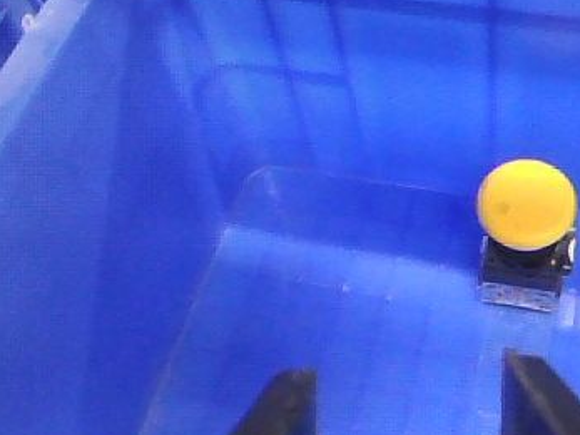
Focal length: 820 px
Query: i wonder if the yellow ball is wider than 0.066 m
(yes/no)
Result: no
